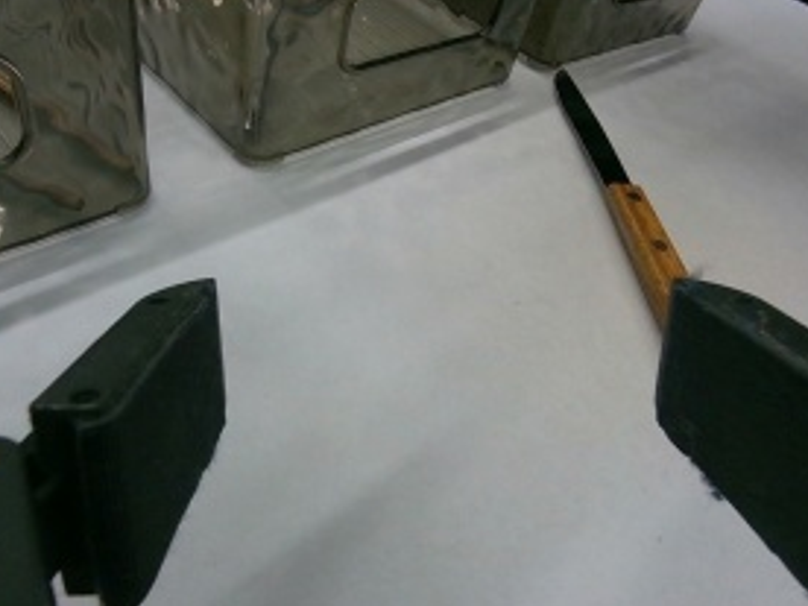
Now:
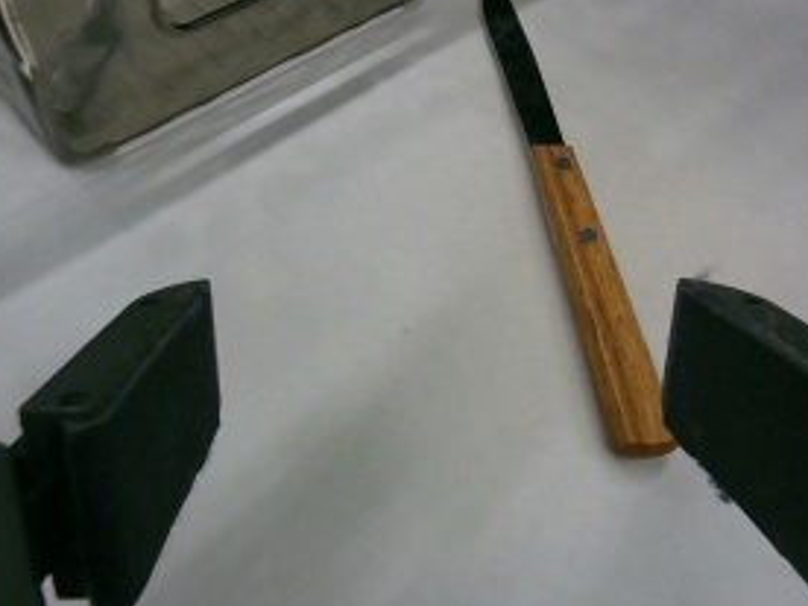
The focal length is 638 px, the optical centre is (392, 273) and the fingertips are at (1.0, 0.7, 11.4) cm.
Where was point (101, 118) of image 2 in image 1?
[280, 131]
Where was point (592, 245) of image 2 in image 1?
[664, 252]
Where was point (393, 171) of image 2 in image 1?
[497, 194]
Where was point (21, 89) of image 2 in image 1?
[235, 97]
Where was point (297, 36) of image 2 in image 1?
[422, 94]
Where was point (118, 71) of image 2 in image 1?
[304, 95]
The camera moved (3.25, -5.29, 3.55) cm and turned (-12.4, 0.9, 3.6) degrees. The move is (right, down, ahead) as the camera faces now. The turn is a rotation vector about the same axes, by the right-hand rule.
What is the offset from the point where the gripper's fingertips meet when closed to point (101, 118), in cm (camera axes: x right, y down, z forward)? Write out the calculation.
Match in image 1: (280, 131)
Lens distortion: small
With the camera's turn undone = (280, 131) rotated by (12.4, -0.9, -3.6) degrees = (247, -16)
Parallax in x = 247 - 101 = 146 px
Pixels from centre = 247 - 392 = -145 px
Depth = (focal length * move right - pixels from centre * move ahead) / parallax = (638 * 3.25 - (-145) * 3.55) / 146 = (2073.5 - (-514.75)) / 146 = 2588.25 / 146 = 17.7 cm
Right of the camera = (x - centre x) * depth / focal length = (101 - 392) * 17.7 / 638 = -8.1 cm
Down from the camera = (y - centre y) * depth / focal length = (118 - 273) * 17.7 / 638 = -4.3 cm
Offset = (right, down, depth) - fingertips = (-8.1, -4.3, 17.7) - (1.0, 0.7, 11.4) = (-9.1, -5.0, 6.3) cm
Between the fingers? no
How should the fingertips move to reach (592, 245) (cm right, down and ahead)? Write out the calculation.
Match in image 1: (664, 252)
Lens distortion: small
With the camera's turn undone = (664, 252) rotated by (12.4, -0.9, -3.6) degrees = (655, 94)
Parallax in y = 94 - 245 = -151 px
Pixels from centre = 94 - 273 = -179 px
Depth = (focal length * move down - pixels from centre * move ahead) / parallax = (638 * (-5.29) - (-179) * 3.55) / (-151) = (-3375.02 - (-635.45)) / (-151) = -2739.57 / (-151) = 18.1 cm
Right of the camera = (x - centre x) * depth / focal length = (592 - 392) * 18.1 / 638 = 5.7 cm
Down from the camera = (y - centre y) * depth / focal length = (245 - 273) * 18.1 / 638 = -0.8 cm
Offset = (right, down, depth) - fingertips = (5.7, -0.8, 18.1) - (1.0, 0.7, 11.4) = (4.7, -1.5, 6.7) cm
Between the fingers? no
